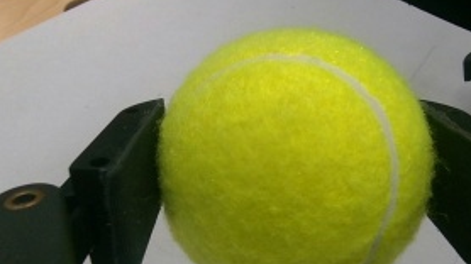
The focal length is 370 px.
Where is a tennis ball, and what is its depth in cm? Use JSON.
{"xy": [295, 154], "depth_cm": 7.4}
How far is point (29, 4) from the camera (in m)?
0.382
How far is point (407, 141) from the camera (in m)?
0.081
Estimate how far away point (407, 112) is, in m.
0.083
